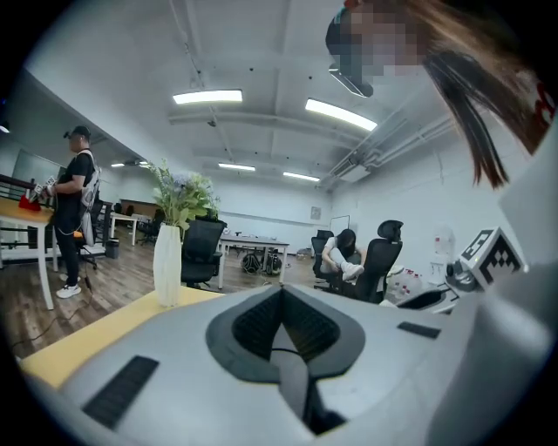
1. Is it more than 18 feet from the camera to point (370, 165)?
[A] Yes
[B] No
[B] No
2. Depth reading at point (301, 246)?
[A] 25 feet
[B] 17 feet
[B] 17 feet
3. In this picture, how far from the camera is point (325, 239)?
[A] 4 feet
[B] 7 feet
[B] 7 feet
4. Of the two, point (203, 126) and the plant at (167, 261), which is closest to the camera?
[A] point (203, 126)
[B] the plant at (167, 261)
[B] the plant at (167, 261)
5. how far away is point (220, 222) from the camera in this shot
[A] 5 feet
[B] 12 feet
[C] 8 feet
[A] 5 feet
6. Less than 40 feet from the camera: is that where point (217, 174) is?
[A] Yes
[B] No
[A] Yes
